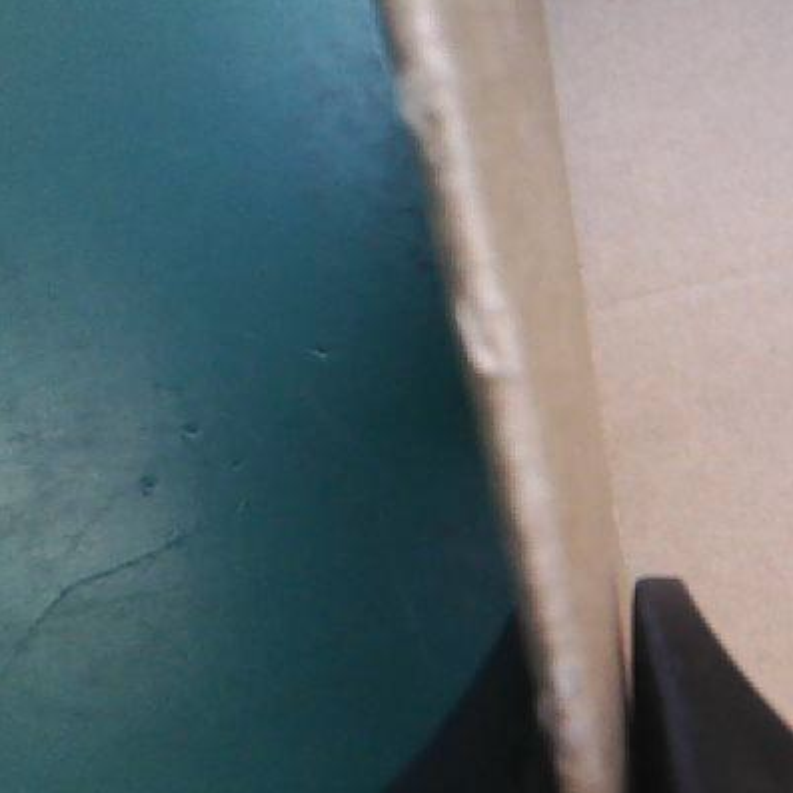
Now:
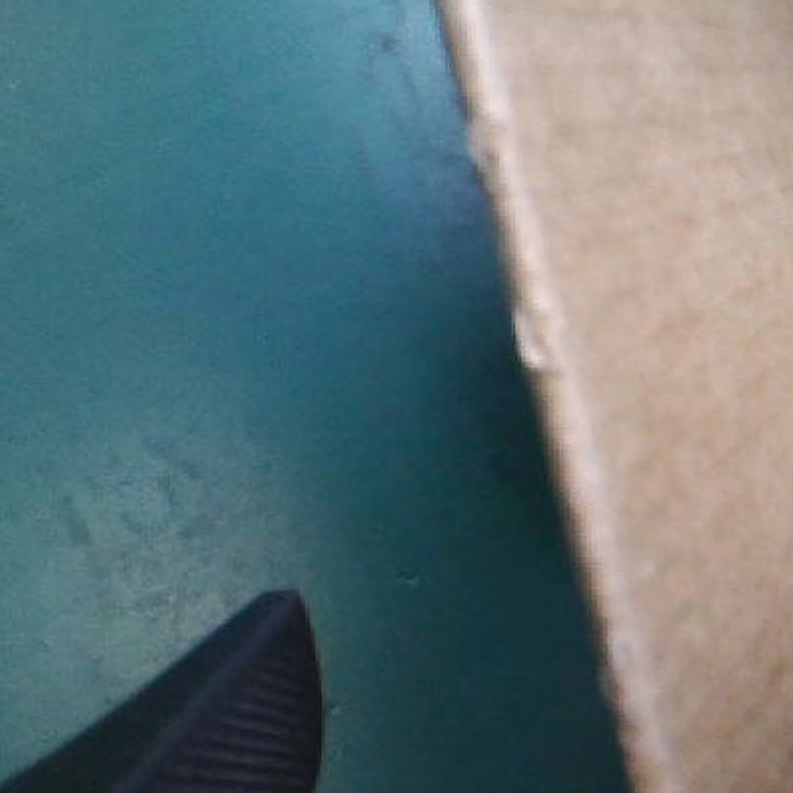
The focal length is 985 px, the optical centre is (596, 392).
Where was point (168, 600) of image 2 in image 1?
[98, 353]
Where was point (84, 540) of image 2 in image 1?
[20, 286]
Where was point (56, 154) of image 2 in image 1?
out of view
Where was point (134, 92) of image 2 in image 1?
out of view
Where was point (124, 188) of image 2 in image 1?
out of view
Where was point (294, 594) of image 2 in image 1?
on the gripper
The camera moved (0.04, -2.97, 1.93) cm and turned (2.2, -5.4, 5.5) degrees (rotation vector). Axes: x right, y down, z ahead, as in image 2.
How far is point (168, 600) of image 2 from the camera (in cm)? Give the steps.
Same point in image 1: (98, 353)
Lens distortion: small
Without the rotation = (98, 353) rotated by (-2.2, 5.4, -5.5) degrees = (210, 433)
Shift in y = 433 - 600 = -167 px
Pixels from centre = 433 - 392 = 41 px
Depth = (focal length * move down - pixels from centre * move ahead) / shift = (985 * (-2.97) - 41 * 1.93) / (-167) = (-2925.45 - 79.13) / (-167) = -3004.58 / (-167) = 18.0 cm
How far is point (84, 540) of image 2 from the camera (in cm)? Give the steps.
Same point in image 1: (20, 286)
Lens distortion: too large to triangulate
Depth by eye ~ 17.9 cm
